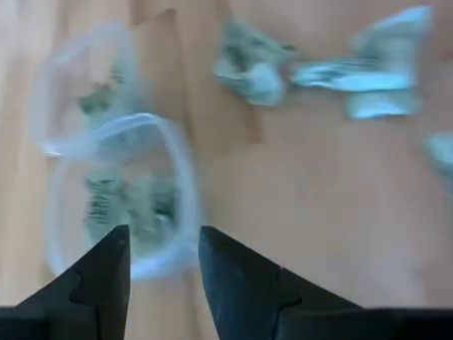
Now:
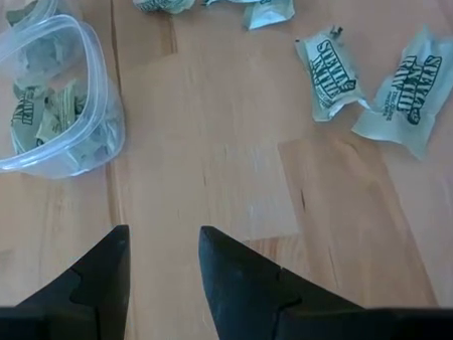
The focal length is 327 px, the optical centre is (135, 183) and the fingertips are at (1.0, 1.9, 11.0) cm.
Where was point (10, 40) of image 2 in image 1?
[87, 136]
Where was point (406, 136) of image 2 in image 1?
out of view
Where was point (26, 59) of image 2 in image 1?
[102, 152]
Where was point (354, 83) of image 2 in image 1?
out of view
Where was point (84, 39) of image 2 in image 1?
[169, 140]
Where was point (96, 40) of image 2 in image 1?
[181, 141]
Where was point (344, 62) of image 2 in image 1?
out of view
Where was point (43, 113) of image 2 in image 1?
[119, 210]
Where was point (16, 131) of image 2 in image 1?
[91, 232]
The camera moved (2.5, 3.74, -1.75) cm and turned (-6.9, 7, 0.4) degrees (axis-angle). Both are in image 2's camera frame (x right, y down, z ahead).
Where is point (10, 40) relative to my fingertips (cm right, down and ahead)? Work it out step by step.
Same point in image 1: (87, 136)
Lens distortion: small
Corrected for the turn = (87, 136) rotated by (6.9, -7, -0.4) degrees = (43, 94)
Shift in y = 94 - 40 = 54 px
Pixels from centre = 94 - 183 = -89 px
Depth = (focal length * move down - pixels from centre * move ahead) / shift = (327 * 3.74 - (-89) * (-1.75)) / 54 = (1222.98 - 155.75) / 54 = 1067.23 / 54 = 19.8 cm
Right of the camera = (x - centre x) * depth / focal length = (10 - 135) * 19.8 / 327 = -7.6 cm
Down from the camera = (y - centre y) * depth / focal length = (40 - 183) * 19.8 / 327 = -8.7 cm
From the fingertips = (right, down, depth) - fingertips = (-7.6, -8.7, 19.8) - (1.0, 1.9, 11.0) = (-8.6, -10.6, 8.8) cm
If I closed now, would that point be between the fingertips? no
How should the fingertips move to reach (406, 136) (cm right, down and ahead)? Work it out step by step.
Same point in image 1: out of view, so can't triangulate
Depth ~ 14.6 cm
Right of the camera ~ 12.3 cm
Down from the camera ~ -2.1 cm
From the fingertips = (right, down, depth) - fingertips = (12.3, -2.1, 14.6) - (1.0, 1.9, 11.0) = (11.3, -4.0, 3.6) cm
If I closed now, would that point be between the fingertips? no
